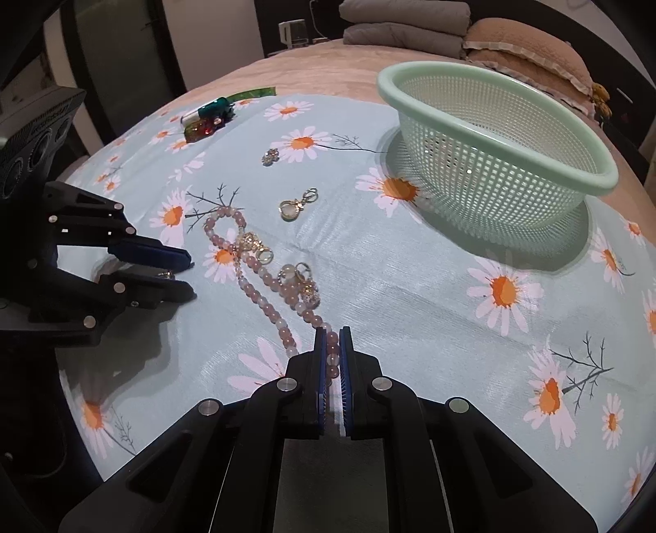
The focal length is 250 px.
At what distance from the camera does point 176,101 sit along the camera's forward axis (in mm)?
490

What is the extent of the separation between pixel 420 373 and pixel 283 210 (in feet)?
0.44

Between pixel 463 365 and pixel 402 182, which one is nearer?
pixel 463 365

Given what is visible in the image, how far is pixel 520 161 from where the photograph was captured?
8.2cm

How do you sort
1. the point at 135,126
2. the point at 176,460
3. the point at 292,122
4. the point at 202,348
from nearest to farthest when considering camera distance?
1. the point at 176,460
2. the point at 202,348
3. the point at 292,122
4. the point at 135,126

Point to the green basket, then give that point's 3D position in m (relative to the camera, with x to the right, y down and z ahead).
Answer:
(504, 122), at (0.196, -0.167, 0.191)

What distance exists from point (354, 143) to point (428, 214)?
10.6cm

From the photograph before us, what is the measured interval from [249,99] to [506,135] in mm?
383

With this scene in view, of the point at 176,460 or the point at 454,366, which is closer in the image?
the point at 176,460

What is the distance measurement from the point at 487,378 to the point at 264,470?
0.365 feet

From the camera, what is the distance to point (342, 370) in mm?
92

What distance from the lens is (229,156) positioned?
21.6 centimetres

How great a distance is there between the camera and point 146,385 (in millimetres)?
107

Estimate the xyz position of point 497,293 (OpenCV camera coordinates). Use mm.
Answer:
(99, 12, 123)

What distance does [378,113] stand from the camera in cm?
24.3

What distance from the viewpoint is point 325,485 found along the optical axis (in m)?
0.08

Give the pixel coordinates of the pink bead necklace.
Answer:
(264, 271)

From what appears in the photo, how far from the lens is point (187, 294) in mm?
138

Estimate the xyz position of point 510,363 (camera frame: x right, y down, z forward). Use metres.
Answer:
(0.098, 0.048, 0.102)
